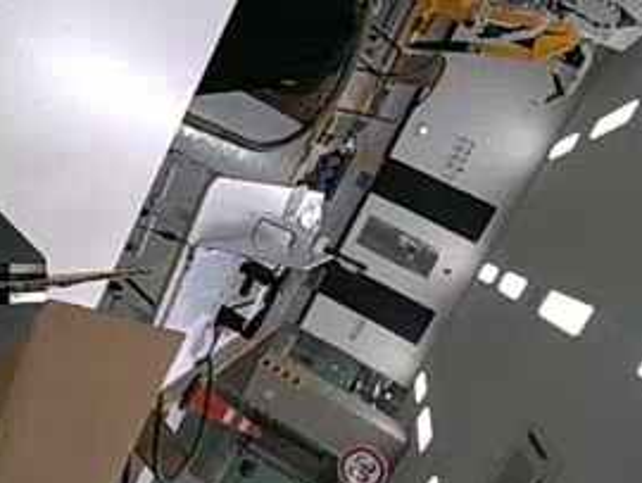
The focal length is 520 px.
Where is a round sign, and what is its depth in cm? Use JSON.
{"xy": [362, 460], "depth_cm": 480.1}
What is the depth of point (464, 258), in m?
9.787
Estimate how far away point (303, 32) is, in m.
1.066
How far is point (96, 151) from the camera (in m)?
0.436
